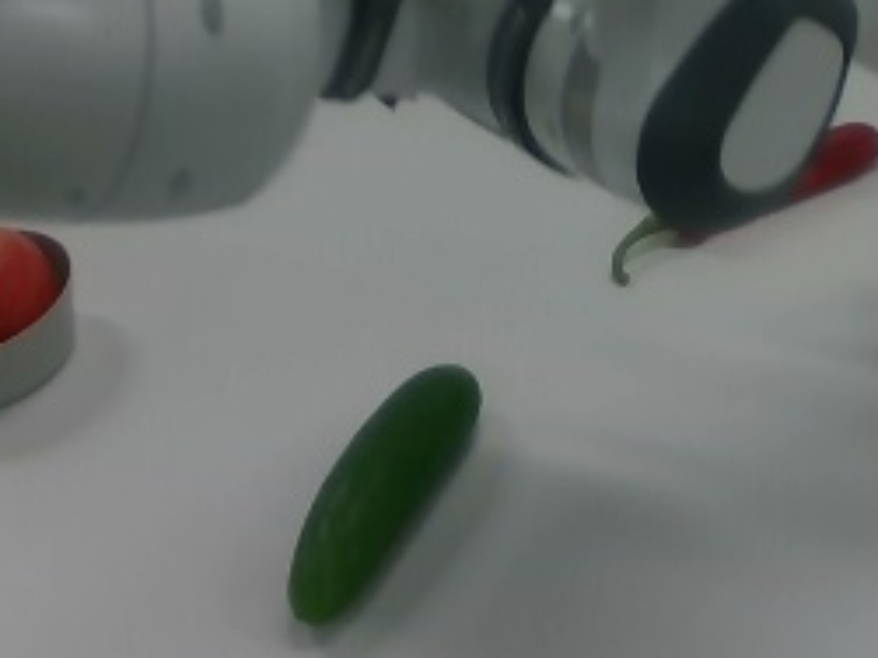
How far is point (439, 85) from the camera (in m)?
0.863
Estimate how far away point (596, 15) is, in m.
0.803
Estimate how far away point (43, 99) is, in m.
0.616
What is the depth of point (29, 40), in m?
0.611
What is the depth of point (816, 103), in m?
0.807
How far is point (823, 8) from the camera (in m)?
0.800
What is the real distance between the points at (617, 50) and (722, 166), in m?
0.058
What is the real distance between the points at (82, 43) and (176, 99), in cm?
3.2
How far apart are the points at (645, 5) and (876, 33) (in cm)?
11.7
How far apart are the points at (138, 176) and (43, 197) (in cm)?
2.9
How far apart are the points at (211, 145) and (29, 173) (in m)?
0.055
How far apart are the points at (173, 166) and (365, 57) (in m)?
0.186
